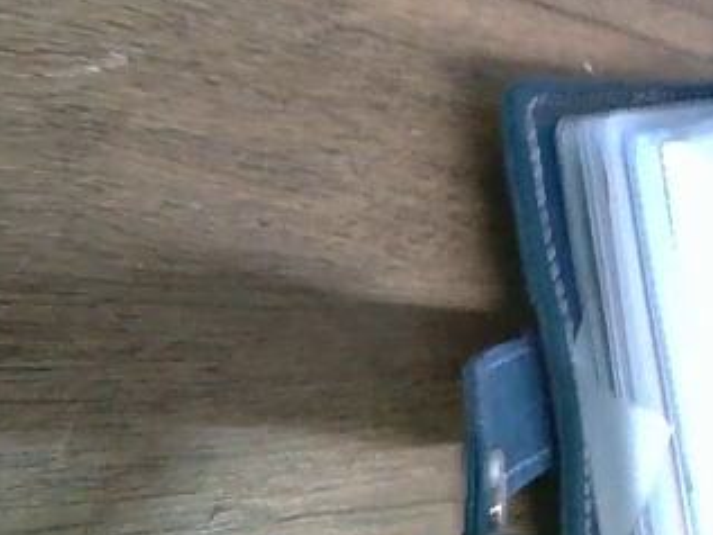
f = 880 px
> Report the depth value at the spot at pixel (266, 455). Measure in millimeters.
124 millimeters
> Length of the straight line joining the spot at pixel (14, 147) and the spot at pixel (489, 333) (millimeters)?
78 millimeters
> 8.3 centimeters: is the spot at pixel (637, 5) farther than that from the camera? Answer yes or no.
yes
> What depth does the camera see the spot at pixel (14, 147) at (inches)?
4.2 inches
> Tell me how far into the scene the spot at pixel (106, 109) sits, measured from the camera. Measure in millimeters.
113 millimeters
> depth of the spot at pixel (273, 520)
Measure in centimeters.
12.4 centimeters
